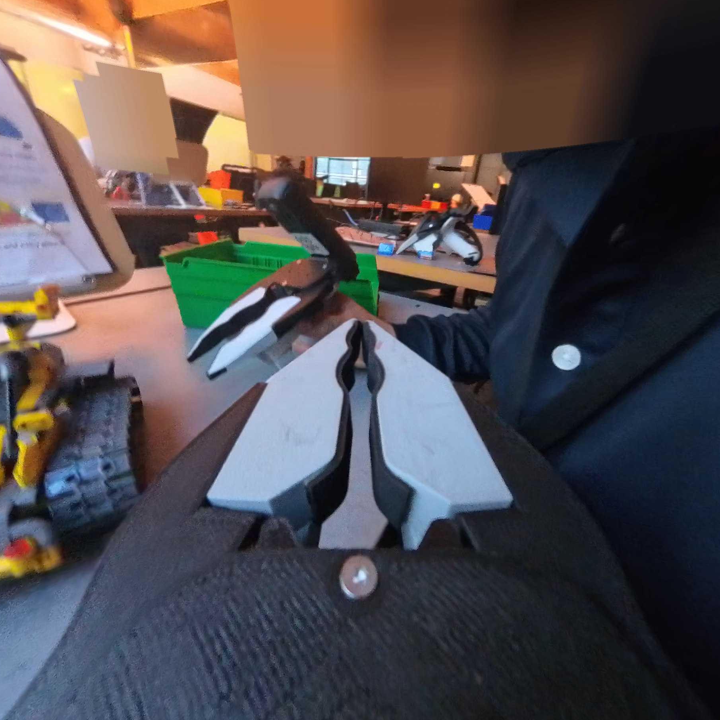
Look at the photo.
- quick q: the point at (497, 456) under 1 inch from the cam? True or false?
= False
- Which has the larger distance to the camera, the point at (19, 195) or the point at (105, 391)?
= point at (19, 195)
- Give the depth of the point at (275, 312) relative to the camera. Use inches. Number only.
= 11.3
- Which has the larger distance to the camera, the point at (152, 448) or the point at (268, 398)?
= point at (152, 448)
- How far is the point at (570, 403) from me, looking through this camera? Use inches. Number only.
= 6.6
- how far is the point at (152, 448) from the point at (268, 398) in real life
Use inches. Number only.
= 8.9
